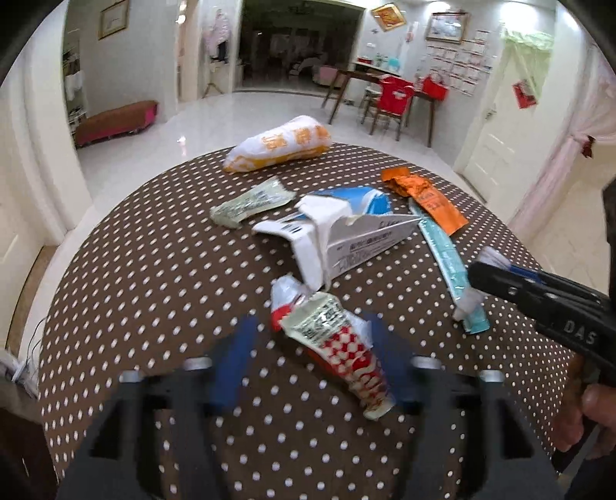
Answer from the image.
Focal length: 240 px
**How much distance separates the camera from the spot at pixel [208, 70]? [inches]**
113.7 inches

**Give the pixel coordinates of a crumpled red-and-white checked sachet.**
[346, 346]

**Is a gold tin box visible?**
nope

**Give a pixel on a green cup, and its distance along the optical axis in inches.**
no green cup in this image

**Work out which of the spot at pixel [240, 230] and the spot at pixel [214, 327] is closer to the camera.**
the spot at pixel [214, 327]

